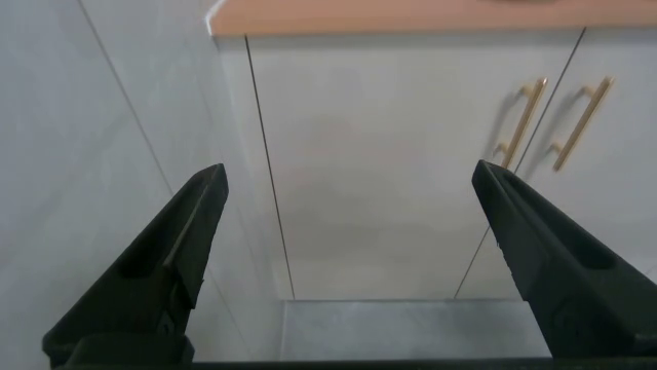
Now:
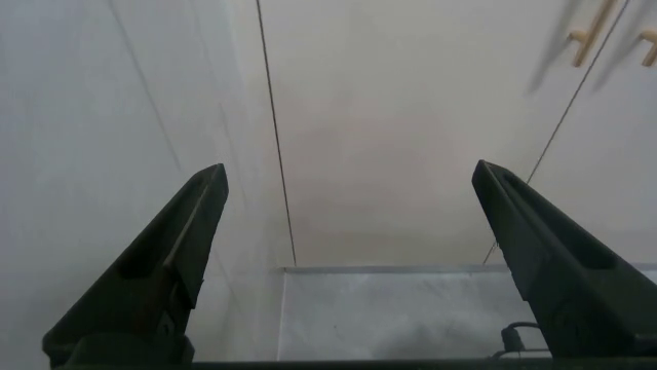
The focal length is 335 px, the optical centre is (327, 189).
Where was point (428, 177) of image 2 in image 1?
[401, 234]
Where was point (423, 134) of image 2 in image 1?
[394, 205]
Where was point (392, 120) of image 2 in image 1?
[368, 196]
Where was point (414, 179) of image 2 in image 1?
[389, 236]
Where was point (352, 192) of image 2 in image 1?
[339, 246]
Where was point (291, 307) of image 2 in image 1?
[291, 333]
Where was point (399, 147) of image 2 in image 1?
[375, 214]
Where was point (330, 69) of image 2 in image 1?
[316, 163]
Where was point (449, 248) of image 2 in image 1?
[425, 285]
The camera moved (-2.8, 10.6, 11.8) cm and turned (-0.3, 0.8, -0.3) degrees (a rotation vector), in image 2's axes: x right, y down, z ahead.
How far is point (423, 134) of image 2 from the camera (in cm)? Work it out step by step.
In image 1: (394, 205)
Lens distortion: small
With the camera's turn undone = (394, 205) rotated by (0.3, -0.8, 0.3) degrees = (389, 204)
Parallax in y = 204 - 134 = 70 px
Pixels from centre = 204 - 189 = 15 px
Depth = (focal length · move down - pixels from centre · move ahead) / parallax = (335 · 10.6 - 15 · 11.8) / 70 = (3551 - 177) / 70 = 3374 / 70 = 48.2 cm
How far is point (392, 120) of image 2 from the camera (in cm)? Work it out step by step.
In image 1: (368, 196)
Lens distortion: small
With the camera's turn undone = (368, 196) rotated by (0.3, -0.8, 0.3) degrees = (363, 194)
Parallax in y = 194 - 120 = 74 px
Pixels from centre = 194 - 189 = 5 px
Depth = (focal length · move down - pixels from centre · move ahead) / parallax = (335 · 10.6 - 5 · 11.8) / 74 = (3551 - 59) / 74 = 3492 / 74 = 47.2 cm
